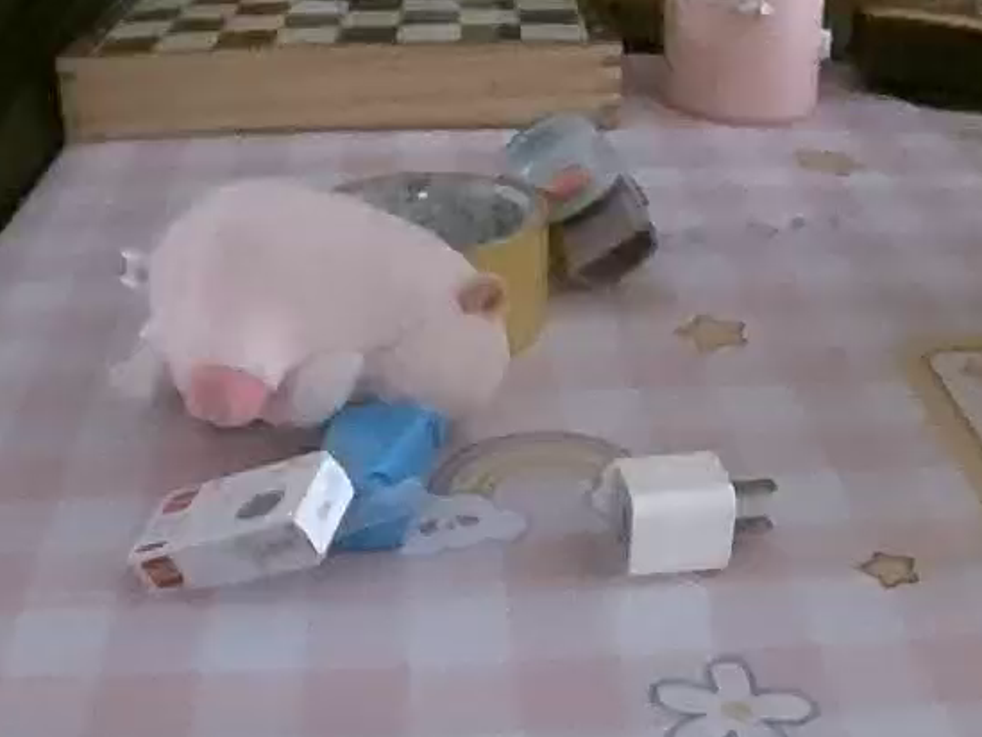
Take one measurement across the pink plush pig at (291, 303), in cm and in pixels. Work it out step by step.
Actual size ≈ 10.5 cm
Opposite edges: (149, 303), (503, 303)
Size in pixels = 503 - 149 = 354 px
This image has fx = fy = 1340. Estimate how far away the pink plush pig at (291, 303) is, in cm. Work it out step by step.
Distance = focal length · actual size / size in pixels = 1340 · 10.5 / 354 = 39.7 cm
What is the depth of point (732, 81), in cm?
66.9
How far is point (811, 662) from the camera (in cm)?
33.4
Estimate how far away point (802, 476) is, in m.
0.405
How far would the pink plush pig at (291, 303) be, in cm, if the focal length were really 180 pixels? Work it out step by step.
Distance = focal length · actual size / size in pixels = 180 · 10.5 / 354 = 5.3 cm
